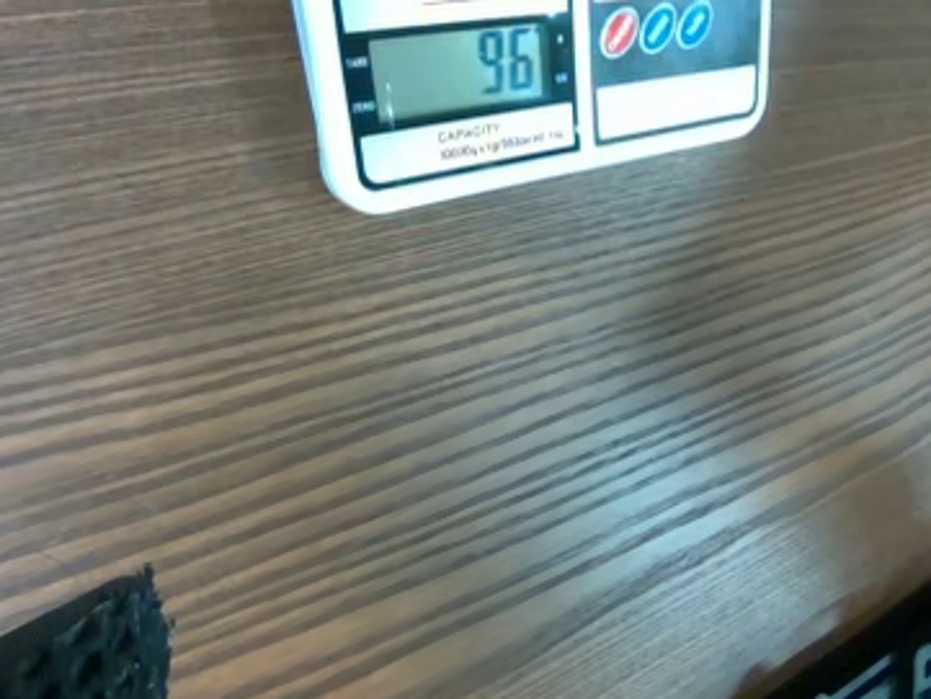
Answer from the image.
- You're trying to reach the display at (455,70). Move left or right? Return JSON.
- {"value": "left"}
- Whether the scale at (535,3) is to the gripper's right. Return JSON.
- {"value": false}
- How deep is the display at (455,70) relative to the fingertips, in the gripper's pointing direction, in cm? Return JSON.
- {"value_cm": 15.0}
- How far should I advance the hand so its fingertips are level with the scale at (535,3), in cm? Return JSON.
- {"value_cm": 16.5}
